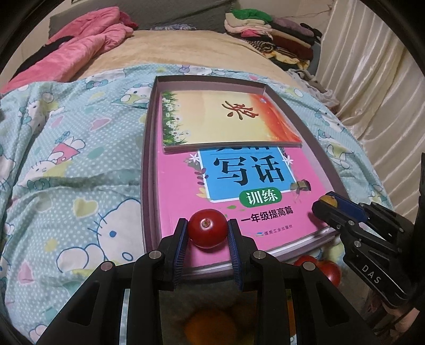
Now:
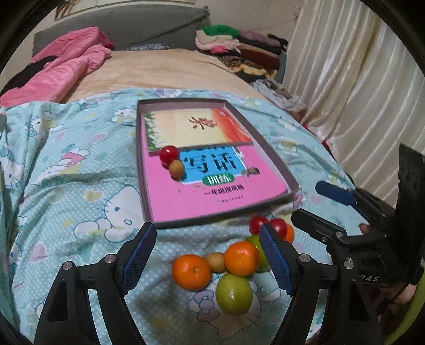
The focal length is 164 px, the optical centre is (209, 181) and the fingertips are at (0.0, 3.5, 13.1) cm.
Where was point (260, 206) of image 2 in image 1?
[314, 247]
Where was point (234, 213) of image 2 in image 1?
[281, 254]
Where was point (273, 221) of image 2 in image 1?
[326, 265]
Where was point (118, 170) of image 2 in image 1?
[118, 175]
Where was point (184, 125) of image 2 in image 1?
[216, 112]
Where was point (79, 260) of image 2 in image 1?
[67, 294]
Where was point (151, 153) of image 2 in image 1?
[167, 150]
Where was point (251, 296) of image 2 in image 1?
out of view
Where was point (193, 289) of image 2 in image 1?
out of view
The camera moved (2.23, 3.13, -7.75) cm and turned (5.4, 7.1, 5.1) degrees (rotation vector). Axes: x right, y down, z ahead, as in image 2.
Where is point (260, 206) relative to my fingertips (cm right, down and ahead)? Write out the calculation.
Same point in image 1: (314, 247)
Lens distortion: too large to triangulate
Depth by eye ≈ 20.7 cm
Right of the camera ≈ 6.7 cm
Down from the camera ≈ 3.3 cm
Offset = (right, down, depth) - fingertips = (6.7, 3.3, 20.7) - (0.0, 3.5, 13.1) = (6.7, -0.2, 7.6) cm
Between the fingers? no
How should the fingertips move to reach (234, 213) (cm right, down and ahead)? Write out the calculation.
Same point in image 1: (281, 254)
Lens distortion: too large to triangulate
Depth by eye ≈ 19.1 cm
Right of the camera ≈ 3.1 cm
Down from the camera ≈ 3.8 cm
Offset = (right, down, depth) - fingertips = (3.1, 3.8, 19.1) - (0.0, 3.5, 13.1) = (3.1, 0.3, 6.0) cm
Between the fingers? no
